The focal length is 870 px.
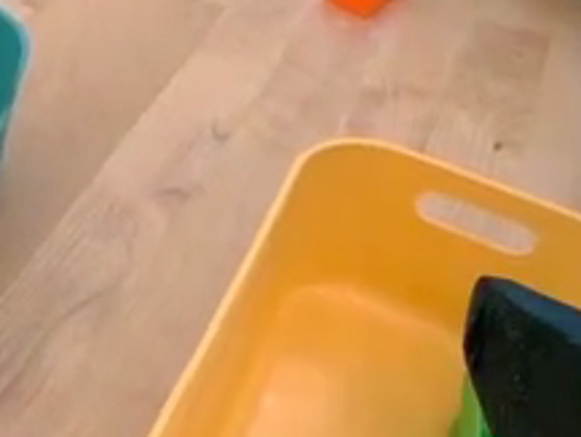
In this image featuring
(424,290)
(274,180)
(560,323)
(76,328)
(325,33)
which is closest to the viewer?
(560,323)

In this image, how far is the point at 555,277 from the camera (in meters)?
0.366

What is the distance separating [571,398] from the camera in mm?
94

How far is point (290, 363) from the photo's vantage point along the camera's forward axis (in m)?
0.371

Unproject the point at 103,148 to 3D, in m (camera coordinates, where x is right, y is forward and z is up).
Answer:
(-0.096, 0.435, 0.035)

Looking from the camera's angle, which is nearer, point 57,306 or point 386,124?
point 57,306

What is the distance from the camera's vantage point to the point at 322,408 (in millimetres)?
361

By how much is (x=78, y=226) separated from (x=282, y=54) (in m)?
0.183

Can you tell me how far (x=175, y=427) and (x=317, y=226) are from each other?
12.9 centimetres

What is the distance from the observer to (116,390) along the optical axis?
1.136 feet

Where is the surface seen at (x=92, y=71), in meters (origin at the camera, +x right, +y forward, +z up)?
(-0.111, 0.473, 0.083)

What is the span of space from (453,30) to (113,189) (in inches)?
10.32

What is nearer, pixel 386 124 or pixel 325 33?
pixel 386 124

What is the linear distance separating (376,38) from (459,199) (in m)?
0.213

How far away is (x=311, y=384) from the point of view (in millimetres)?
367

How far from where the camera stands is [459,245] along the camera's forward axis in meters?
0.373

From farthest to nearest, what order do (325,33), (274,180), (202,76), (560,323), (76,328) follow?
1. (325,33)
2. (202,76)
3. (274,180)
4. (76,328)
5. (560,323)

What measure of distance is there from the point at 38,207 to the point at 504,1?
357 millimetres

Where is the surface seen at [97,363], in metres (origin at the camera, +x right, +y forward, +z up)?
(-0.079, 0.352, -0.060)

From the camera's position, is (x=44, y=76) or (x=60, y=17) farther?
(x=60, y=17)

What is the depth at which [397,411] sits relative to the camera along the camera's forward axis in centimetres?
36.9

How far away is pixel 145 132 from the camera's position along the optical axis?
1.476 ft

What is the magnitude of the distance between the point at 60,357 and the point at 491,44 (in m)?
0.350
